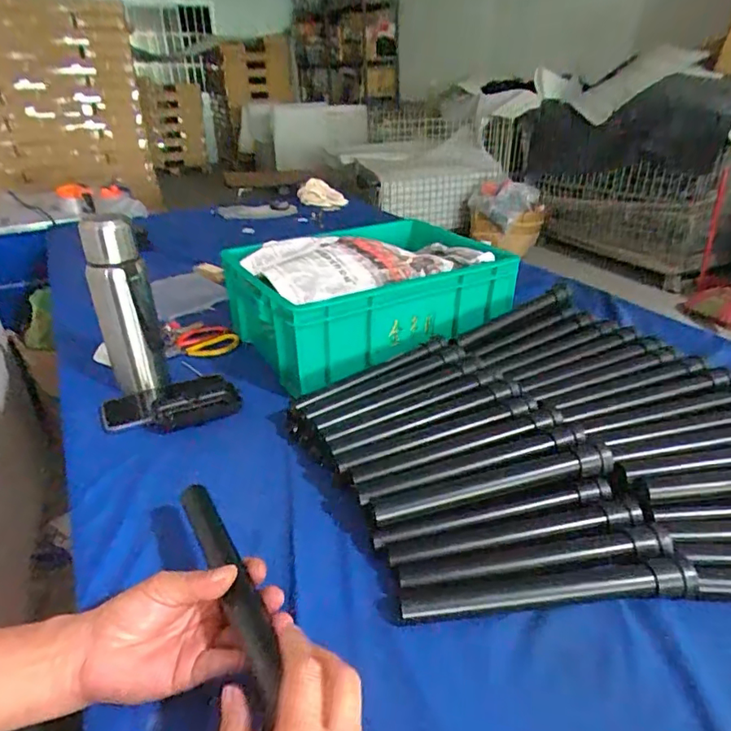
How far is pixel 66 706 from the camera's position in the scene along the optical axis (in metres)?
0.352

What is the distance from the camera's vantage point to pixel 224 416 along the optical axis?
2.210ft

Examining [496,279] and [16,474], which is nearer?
[496,279]

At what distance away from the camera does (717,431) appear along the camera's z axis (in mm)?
567

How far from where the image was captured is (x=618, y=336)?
76.2 cm

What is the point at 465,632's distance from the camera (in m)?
0.417

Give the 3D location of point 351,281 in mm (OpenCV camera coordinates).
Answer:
(-20, -118, 730)

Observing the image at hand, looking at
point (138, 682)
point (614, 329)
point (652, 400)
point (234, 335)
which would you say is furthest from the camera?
point (234, 335)

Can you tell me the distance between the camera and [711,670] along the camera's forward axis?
38.6 centimetres

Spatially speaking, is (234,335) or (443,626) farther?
(234,335)

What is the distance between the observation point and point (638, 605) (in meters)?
0.424

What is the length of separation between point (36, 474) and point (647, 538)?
56.17 inches

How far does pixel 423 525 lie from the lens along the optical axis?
487mm

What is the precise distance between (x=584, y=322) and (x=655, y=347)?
0.116 metres

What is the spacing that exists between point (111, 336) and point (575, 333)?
66.8 cm

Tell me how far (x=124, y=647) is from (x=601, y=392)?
1.869 ft

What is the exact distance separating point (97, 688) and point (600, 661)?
14.28 inches

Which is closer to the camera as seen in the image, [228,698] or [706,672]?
[228,698]

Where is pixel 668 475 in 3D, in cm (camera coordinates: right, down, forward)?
(30.3, 11.0, 52.0)

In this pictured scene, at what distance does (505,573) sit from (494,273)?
1.574ft

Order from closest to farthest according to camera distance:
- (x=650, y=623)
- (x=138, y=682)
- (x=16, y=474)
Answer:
(x=138, y=682) < (x=650, y=623) < (x=16, y=474)

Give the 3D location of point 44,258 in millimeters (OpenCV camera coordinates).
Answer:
(-785, -262, 1272)

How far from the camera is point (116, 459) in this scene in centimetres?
62.2
